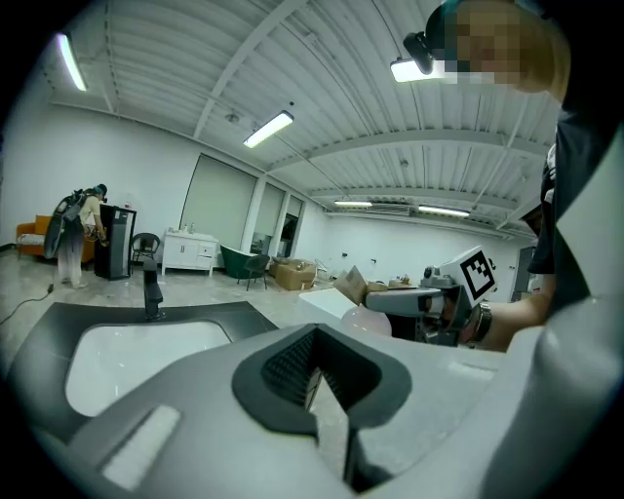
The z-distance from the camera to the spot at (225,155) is 277 cm.
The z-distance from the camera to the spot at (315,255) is 525 cm.
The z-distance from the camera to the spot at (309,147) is 242 cm.
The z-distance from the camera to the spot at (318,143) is 227 cm.
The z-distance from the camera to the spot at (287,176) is 377 cm.
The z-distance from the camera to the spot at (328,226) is 538 cm.
